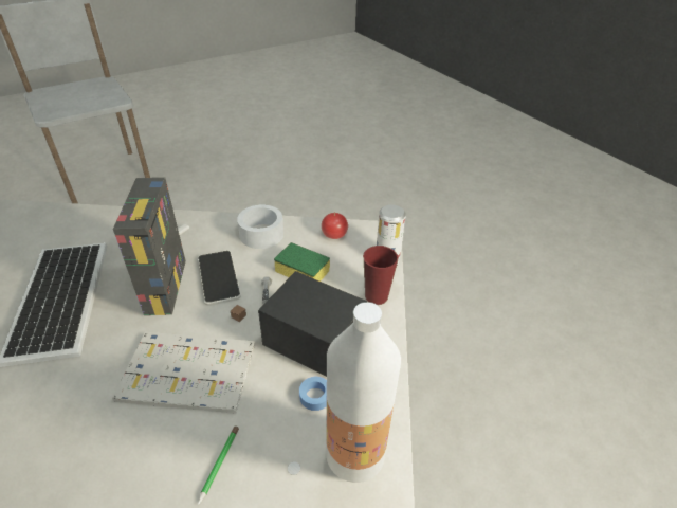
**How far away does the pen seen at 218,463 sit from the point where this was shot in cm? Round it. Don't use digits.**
Seventy-one centimetres.

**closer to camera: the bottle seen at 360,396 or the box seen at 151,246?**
The bottle.

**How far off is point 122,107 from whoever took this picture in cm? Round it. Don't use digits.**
Two hundred thirty-six centimetres.

